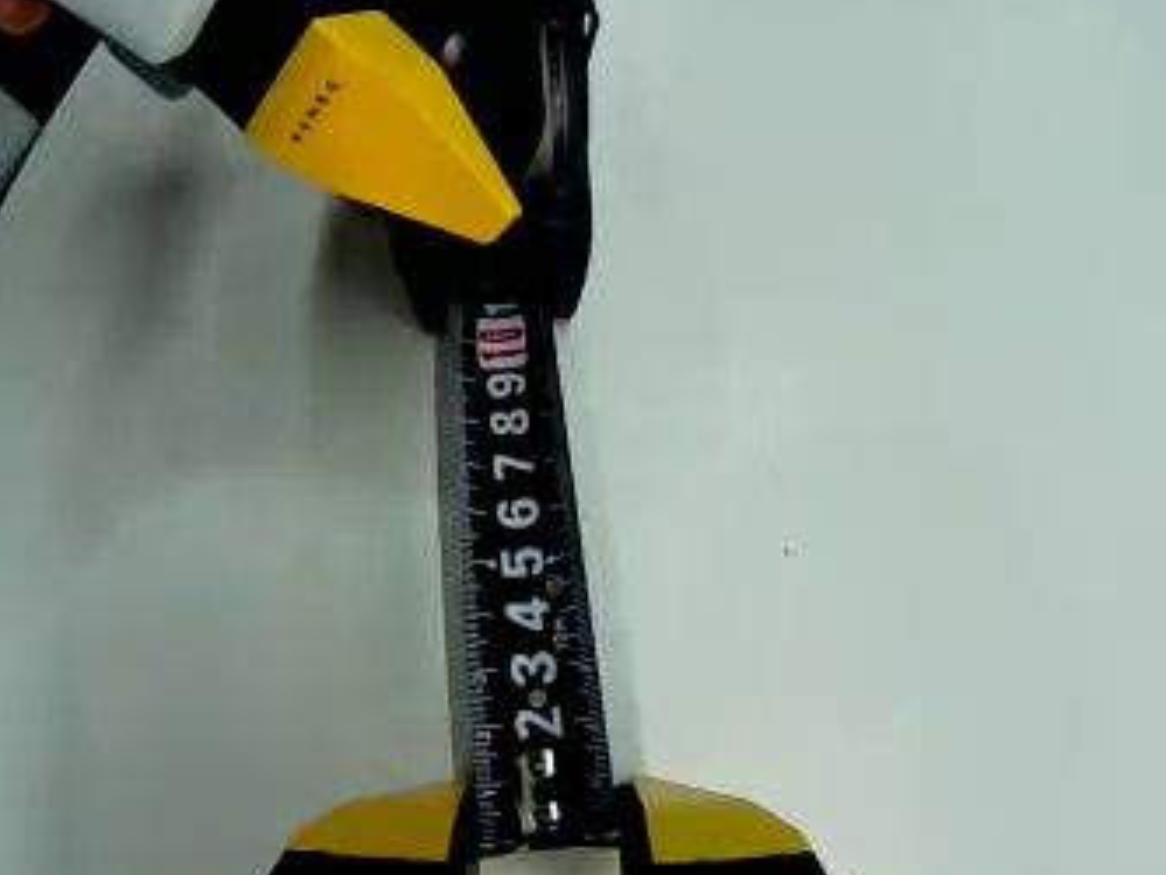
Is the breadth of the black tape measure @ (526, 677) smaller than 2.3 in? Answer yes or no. yes
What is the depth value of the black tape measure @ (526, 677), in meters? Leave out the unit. 0.123
